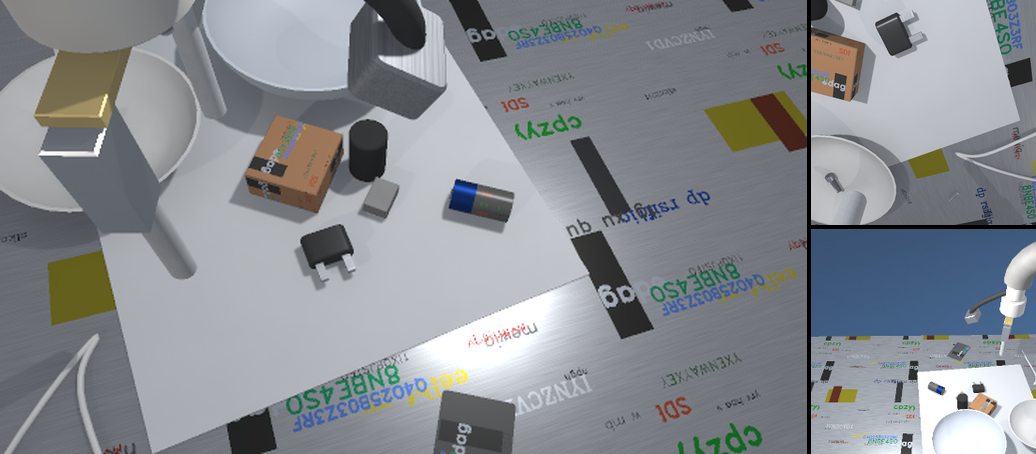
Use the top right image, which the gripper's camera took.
Give the two-axis move, ignoring depth, that centers the gripper on the box at pixel <824, 62>. In mm, please. No need to be exact. Answer in a sentence.
To aim the arm at the box at pixel <824, 62>, jog it 120 mm left and 27 mm up.

What's the left/right, up/down, in/out move that gets the jaws onto the charger? In mm, please. No need to be exact. Answer in a sentence.
The three-part move needed to put the fingertips on the charger is 47 mm left, 52 mm up and 157 mm forward.

Relative to the gripper, how far over to the left or right is the bolt at pixel <954, 196>? In mm, please. No need to be exact. Answer in a sentence.
Measured left/right from the fingertips, the bolt at pixel <954, 196> sits 26 mm right.

Exercise: find the lateral displacement from the fingertips to the bowl. In mm, please. No need to be exact. Answer in a sentence.
Measured sideways from the fingers, the position of the bowl is 135 mm left.

how much further does the gripper need to advance to be level with the bowl
In mm, please. No need to be exact. Answer in a sentence.
The along-axis distance from the fingertips to the bowl works out to 158 mm.

